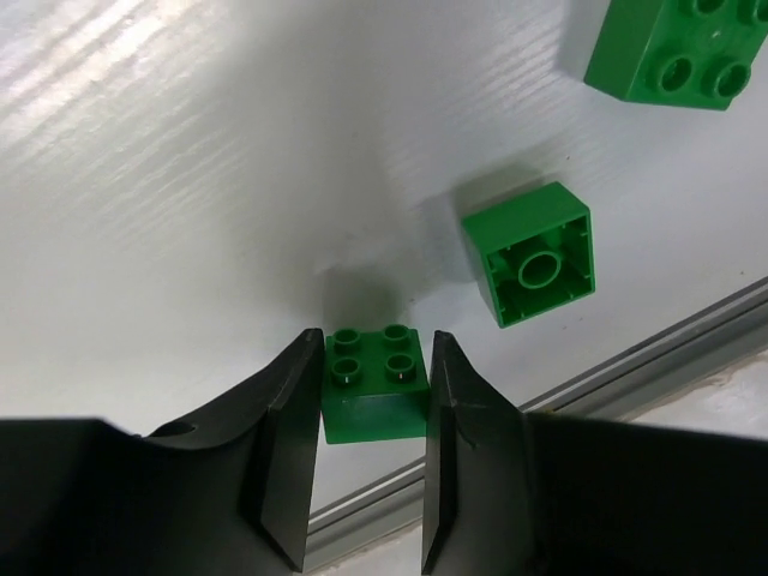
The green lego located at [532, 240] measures 3 centimetres across.
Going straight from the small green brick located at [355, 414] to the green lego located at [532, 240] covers 7 centimetres.
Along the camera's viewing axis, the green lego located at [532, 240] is 14 centimetres out.
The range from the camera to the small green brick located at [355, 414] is 12 centimetres.
